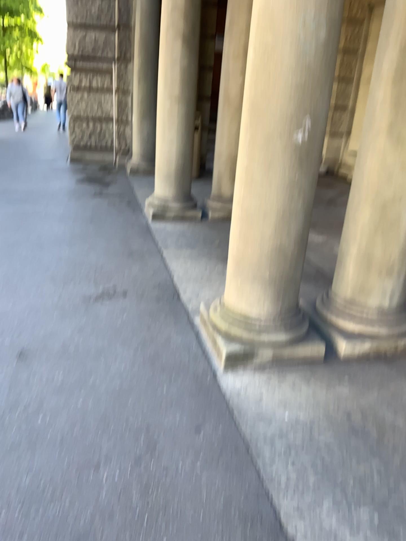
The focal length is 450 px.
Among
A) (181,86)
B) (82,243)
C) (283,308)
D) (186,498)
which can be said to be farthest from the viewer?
(181,86)

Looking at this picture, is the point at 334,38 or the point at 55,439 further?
the point at 334,38

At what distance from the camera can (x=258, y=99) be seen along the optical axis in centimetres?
206

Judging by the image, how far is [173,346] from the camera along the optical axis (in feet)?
8.49

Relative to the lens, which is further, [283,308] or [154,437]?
[283,308]

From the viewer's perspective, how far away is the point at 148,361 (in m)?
2.44

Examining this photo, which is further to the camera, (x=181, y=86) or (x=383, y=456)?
(x=181, y=86)

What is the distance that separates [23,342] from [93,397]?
0.71m

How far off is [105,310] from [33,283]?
29.0 inches

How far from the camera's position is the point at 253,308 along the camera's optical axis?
2404 mm

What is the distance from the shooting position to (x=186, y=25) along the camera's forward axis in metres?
4.59

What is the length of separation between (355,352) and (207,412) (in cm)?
98

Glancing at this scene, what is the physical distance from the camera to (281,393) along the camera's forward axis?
2.22 m

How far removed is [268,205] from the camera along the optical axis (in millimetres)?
2186

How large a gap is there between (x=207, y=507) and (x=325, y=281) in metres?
2.36

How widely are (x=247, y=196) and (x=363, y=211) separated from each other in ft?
2.20

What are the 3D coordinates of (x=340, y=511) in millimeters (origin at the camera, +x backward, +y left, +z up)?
(-1596, -482, -856)

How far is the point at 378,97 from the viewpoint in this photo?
2.25m

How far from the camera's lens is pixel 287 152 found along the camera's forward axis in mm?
2098

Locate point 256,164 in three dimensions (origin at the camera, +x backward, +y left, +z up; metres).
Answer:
(-2.16, -0.25, 0.50)

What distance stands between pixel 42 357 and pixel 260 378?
1.18 m

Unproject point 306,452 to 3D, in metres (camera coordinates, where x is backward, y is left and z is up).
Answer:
(-1.86, -0.42, -0.75)

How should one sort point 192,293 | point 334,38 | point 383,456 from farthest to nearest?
point 192,293 > point 334,38 > point 383,456
